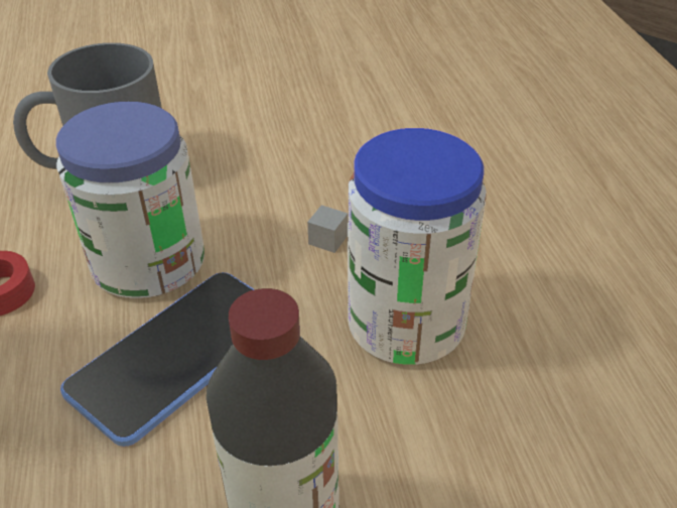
### Say the depth of the bottle at (274, 409). Give it in metres. Tell me briefly.
The bottle at (274, 409) has a depth from the camera of 0.336 meters.

### Say the depth of the block at (327, 229). Give it in metres. Tell me briefly.
The block at (327, 229) has a depth from the camera of 0.597 meters.

### Say the depth of point (119, 228). Give it in metres. Tell me briefly.
Point (119, 228) has a depth from the camera of 0.522 meters.

### Say the depth of the jar at (131, 198). Give it in metres. Tell me briefly.
The jar at (131, 198) has a depth from the camera of 0.507 meters.

### Say the depth of point (274, 416). Give it in metres. Tell me briefly.
Point (274, 416) has a depth from the camera of 0.337 meters.

